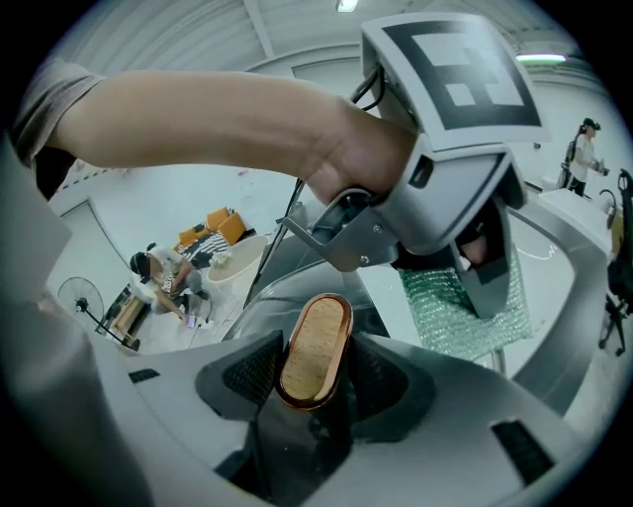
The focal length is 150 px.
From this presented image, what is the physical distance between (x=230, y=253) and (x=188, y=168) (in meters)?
2.409

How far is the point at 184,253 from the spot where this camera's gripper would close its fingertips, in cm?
327.5

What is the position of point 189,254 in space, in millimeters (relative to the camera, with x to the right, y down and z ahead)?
(-2273, -72, 2186)

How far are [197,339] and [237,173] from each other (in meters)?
2.270

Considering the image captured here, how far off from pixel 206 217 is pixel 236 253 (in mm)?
2150

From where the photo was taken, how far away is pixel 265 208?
94.48 inches

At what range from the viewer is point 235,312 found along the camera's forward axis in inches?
52.55

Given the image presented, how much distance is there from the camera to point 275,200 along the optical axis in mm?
2509

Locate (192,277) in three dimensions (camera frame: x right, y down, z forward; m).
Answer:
(-1.288, 0.194, 1.275)

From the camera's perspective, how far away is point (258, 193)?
7.319ft

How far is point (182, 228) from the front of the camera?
8.409ft

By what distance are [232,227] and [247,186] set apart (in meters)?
0.786

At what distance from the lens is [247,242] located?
1.326m

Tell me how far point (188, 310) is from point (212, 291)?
0.387m

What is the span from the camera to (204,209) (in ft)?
7.992

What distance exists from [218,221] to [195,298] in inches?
60.92

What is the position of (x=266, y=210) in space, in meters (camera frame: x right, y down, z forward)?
(-0.866, -0.833, 2.422)

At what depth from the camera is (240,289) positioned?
3.424 ft

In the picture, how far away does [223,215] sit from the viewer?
245.5 cm
